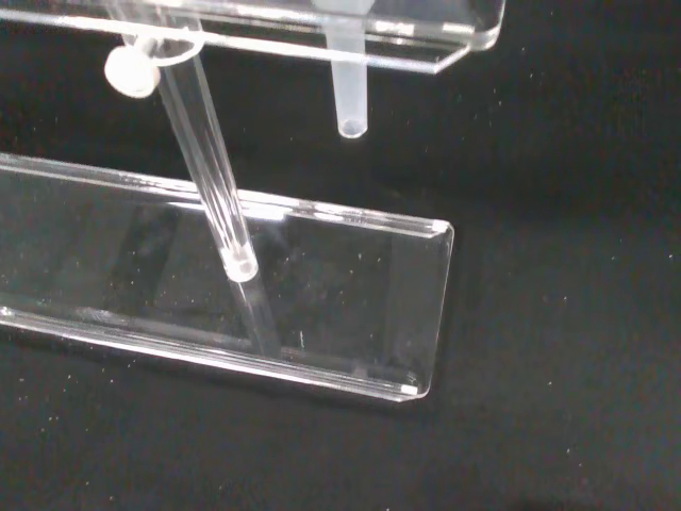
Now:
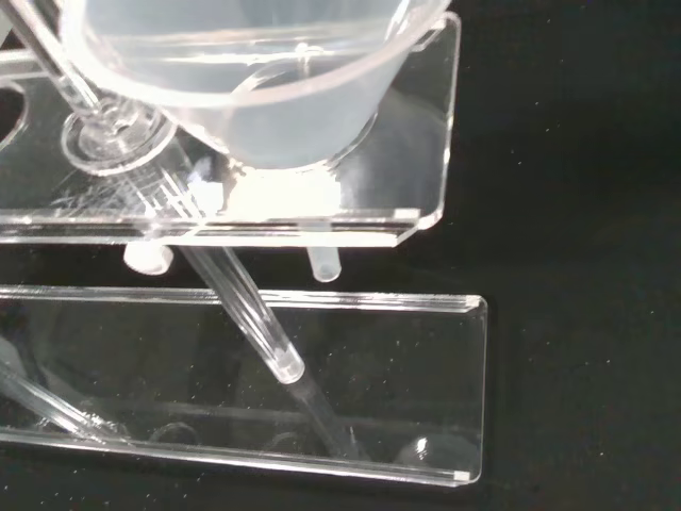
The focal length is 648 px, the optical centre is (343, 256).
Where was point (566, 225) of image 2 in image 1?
[540, 165]
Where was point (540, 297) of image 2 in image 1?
[506, 230]
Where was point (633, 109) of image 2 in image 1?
[618, 65]
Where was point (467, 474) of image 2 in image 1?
[415, 389]
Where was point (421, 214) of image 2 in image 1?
[478, 29]
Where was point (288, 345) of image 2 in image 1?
[246, 240]
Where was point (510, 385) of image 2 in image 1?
[467, 311]
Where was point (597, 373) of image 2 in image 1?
[554, 308]
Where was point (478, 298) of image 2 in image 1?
[446, 224]
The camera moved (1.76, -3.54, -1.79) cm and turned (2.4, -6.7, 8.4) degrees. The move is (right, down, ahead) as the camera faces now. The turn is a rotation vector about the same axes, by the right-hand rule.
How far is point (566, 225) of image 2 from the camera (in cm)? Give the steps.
In image 1: (540, 165)
Lens distortion: small
Without the rotation = (540, 165) rotated by (-2.4, 6.7, -8.4) degrees = (610, 155)
Shift in y = 155 - 225 = -70 px
Pixels from centre = 155 - 256 = -101 px
Depth = (focal length × move down - pixels from centre × move ahead) / shift = (648 × (-3.54) - (-101) × (-1.79)) / (-70) = (-2293.92 - 180.79) / (-70) = -2474.71 / (-70) = 35.4 cm
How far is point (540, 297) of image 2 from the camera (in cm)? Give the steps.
In image 1: (506, 230)
Lens distortion: small
Without the rotation = (506, 230) rotated by (-2.4, 6.7, -8.4) degrees = (585, 227)
Shift in y = 227 - 297 = -70 px
Pixels from centre = 227 - 256 = -29 px
Depth = (focal length × move down - pixels from centre × move ahead) / shift = (648 × (-3.54) - (-29) × (-1.79)) / (-70) = (-2293.92 - 51.91) / (-70) = -2345.83 / (-70) = 33.5 cm
